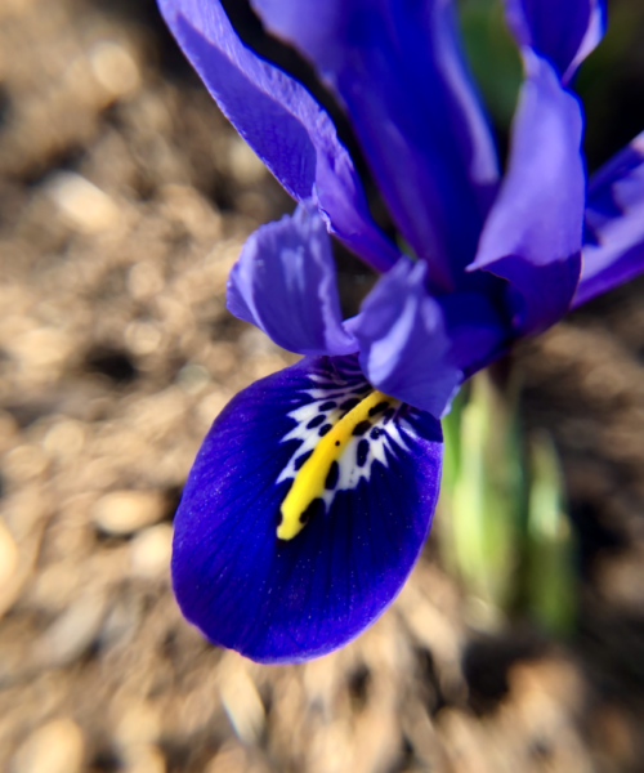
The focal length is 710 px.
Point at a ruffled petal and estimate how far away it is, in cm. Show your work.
Pixel: (335, 532)
Edge pixels: (227, 646), (371, 391)
Apparent size = sqrt((371 - 227)^2 + (646 - 391)^2) = 293 px
Physical size: about 2.2 cm
Depth = focal length * physical size / apparent size = 710 * 2.2 / 293 = 5.3 cm
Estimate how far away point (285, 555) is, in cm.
5.3
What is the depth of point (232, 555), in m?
0.053
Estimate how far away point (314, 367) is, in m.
0.057
